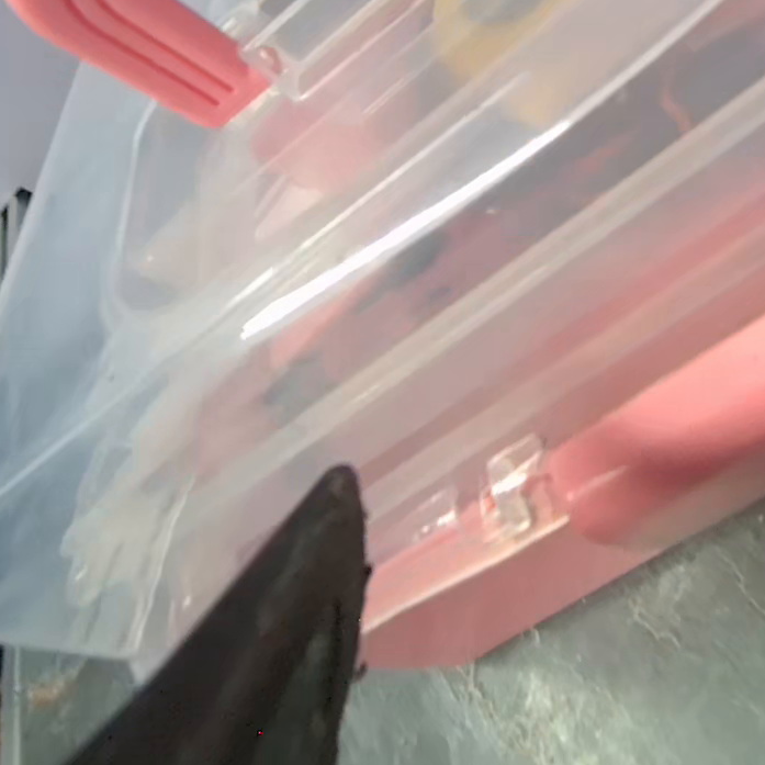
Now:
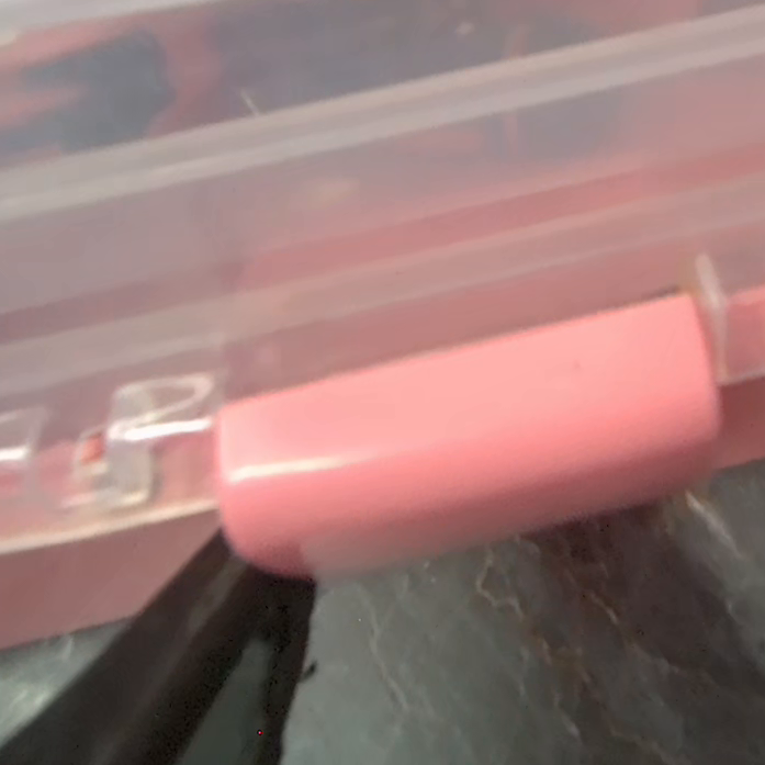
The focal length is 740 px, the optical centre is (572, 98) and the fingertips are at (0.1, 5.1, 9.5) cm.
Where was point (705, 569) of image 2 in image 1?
out of view
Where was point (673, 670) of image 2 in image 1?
out of view
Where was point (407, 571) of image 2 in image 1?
[747, 527]
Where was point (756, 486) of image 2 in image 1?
out of view
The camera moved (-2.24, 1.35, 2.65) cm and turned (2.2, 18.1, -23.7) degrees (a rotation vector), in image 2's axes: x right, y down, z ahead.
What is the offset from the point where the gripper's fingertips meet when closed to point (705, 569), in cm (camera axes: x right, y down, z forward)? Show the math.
Same point in image 1: out of view, so can't triangulate
Estimated depth ≈ 13.1 cm
Right of the camera ≈ 2.4 cm
Down from the camera ≈ 7.8 cm
From the fingertips = (right, down, depth) - fingertips = (2.4, 7.8, 13.1) - (0.1, 5.1, 9.5) = (2.3, 2.7, 3.6) cm
Between the fingers? no
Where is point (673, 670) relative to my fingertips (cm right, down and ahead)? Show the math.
Same point in image 1: out of view, so can't triangulate
Estimated depth ≈ 12.2 cm
Right of the camera ≈ 1.7 cm
Down from the camera ≈ 8.8 cm
From the fingertips = (right, down, depth) - fingertips = (1.7, 8.8, 12.2) - (0.1, 5.1, 9.5) = (1.6, 3.7, 2.7) cm
Between the fingers? no
